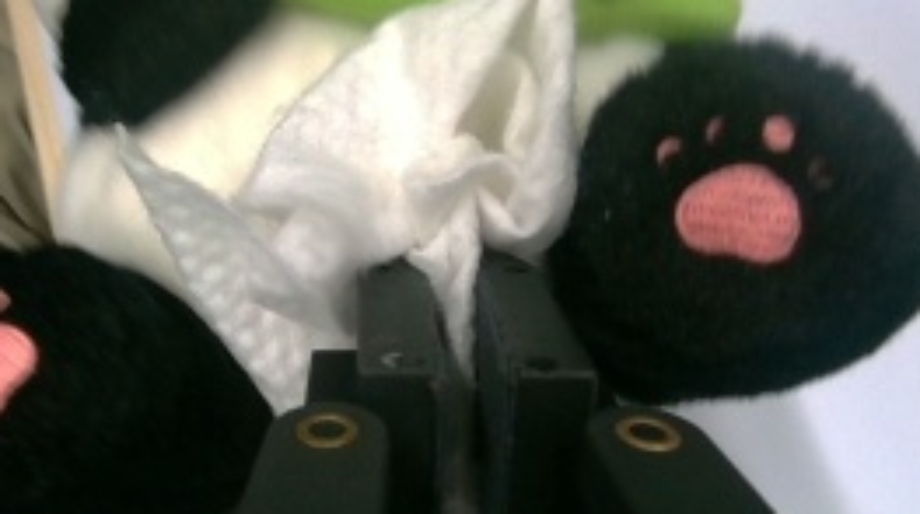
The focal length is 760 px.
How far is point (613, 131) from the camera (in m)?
0.094
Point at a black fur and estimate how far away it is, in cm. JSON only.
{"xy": [697, 326], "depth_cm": 10.4}
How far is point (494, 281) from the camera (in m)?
0.091
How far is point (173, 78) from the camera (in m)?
0.118
